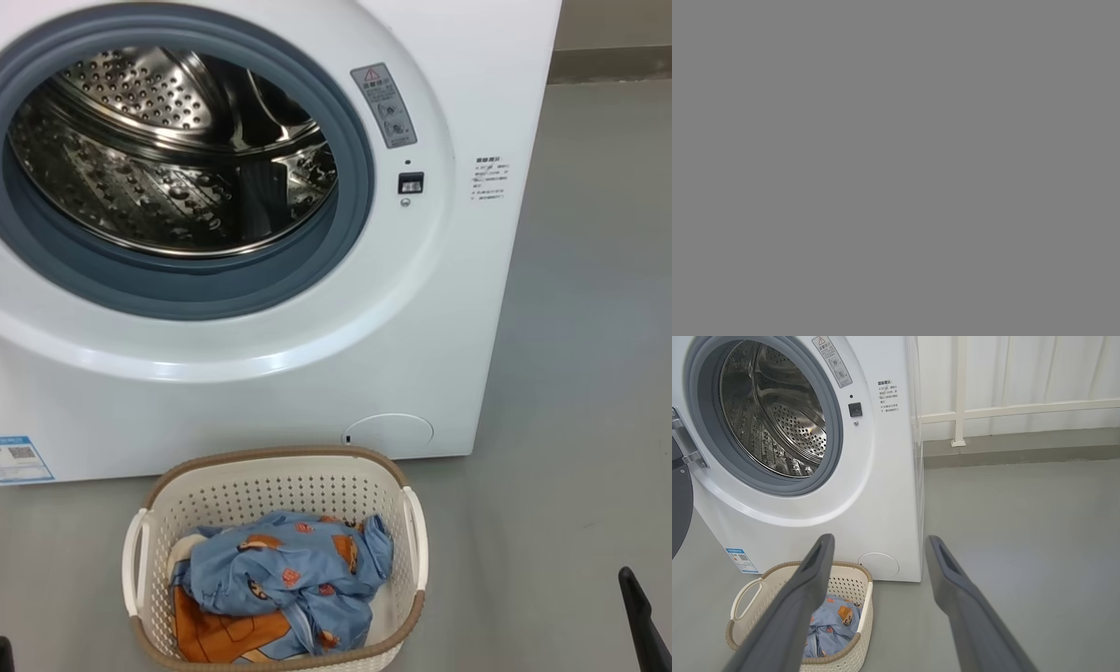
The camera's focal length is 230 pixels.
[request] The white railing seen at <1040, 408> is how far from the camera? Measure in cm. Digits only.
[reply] 110.5
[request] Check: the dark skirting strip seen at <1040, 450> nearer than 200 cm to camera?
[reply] Yes
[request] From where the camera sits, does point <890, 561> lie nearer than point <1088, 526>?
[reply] Yes
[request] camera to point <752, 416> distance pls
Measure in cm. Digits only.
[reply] 65.7
